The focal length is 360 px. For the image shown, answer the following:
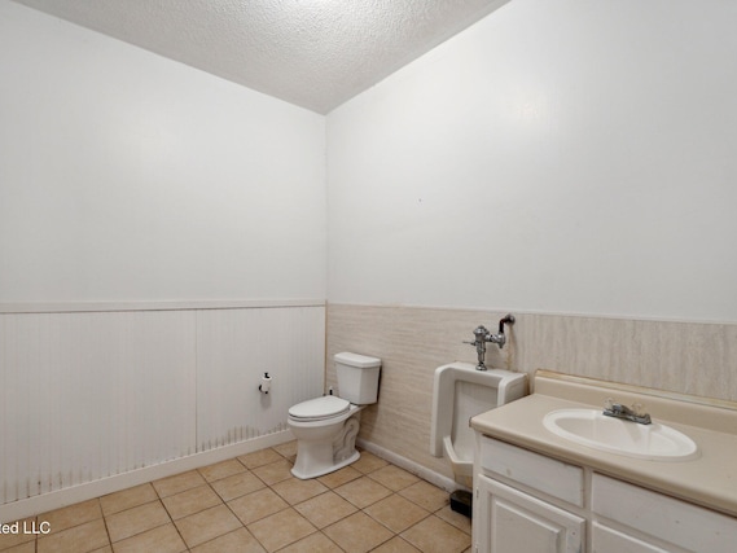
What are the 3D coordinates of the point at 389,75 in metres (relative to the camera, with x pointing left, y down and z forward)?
(-0.13, -1.38, 2.50)

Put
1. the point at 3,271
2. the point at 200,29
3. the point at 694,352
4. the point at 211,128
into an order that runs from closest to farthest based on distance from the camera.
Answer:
the point at 694,352 < the point at 3,271 < the point at 200,29 < the point at 211,128

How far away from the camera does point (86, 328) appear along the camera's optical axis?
1931 mm

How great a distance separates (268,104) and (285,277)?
1326mm

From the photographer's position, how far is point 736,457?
1.08m

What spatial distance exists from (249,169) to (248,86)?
0.60 m

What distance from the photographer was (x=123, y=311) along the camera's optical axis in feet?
6.73

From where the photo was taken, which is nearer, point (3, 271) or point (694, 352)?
point (694, 352)

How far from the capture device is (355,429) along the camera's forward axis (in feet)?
8.25

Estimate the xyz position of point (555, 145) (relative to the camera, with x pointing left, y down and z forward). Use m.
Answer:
(-0.85, -0.60, 1.72)

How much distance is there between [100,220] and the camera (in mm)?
1982

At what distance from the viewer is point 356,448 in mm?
2643

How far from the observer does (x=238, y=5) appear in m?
1.84

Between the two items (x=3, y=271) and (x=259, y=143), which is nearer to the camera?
(x=3, y=271)

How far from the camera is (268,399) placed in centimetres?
265

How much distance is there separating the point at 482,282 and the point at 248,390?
1.76m

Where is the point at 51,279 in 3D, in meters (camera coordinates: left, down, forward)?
(1.67, 0.01, 1.83)

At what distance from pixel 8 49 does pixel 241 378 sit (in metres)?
2.22

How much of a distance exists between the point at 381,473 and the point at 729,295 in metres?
1.92

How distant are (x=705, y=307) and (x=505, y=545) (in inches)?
42.3

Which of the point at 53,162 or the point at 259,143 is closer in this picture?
the point at 53,162

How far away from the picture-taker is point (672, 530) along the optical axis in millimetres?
929

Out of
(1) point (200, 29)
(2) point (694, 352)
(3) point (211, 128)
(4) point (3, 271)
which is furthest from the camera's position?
(3) point (211, 128)
